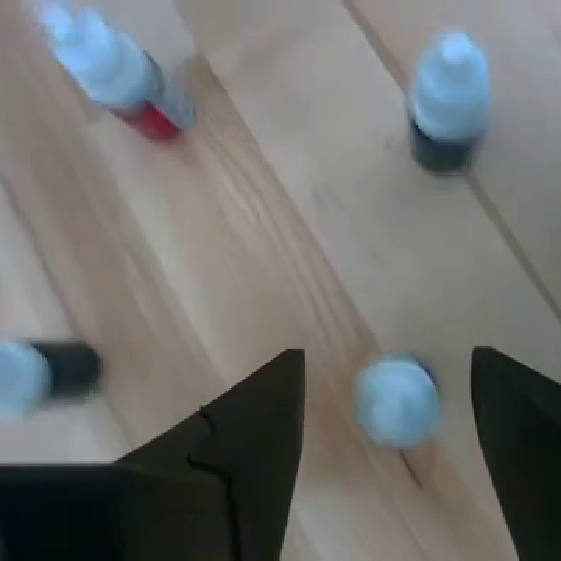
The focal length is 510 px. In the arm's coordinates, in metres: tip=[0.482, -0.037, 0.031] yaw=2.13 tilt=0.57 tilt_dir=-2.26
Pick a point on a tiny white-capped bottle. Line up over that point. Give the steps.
Tiny white-capped bottle: at (393, 399)
Spot straight below the gripper: (393, 373)
Gap right in the image ≈ 0.002 m
Gap up in the image ≈ -0.005 m
Image right, in the arm's axes = (cos(yaw), sin(yaw)) = (cos(2.13), sin(2.13)) = (-0.531, 0.848)
Image up, in the arm's axes = (-sin(yaw), cos(yaw)) = (-0.848, -0.531)
Move = gap right · image right + gap up · image up = 0.002 · (-0.531, 0.848) + (-0.005) · (-0.848, -0.531) = (0.003, 0.004) m
Target = tip + move = (0.482, -0.037) + (0.003, 0.004) = (0.485, -0.033) m
Length of the move = √(0.003² + 0.004²) = 0.005 m
Lined up before the move (within 0.02 m)? 0.005 < 0.02, so yes
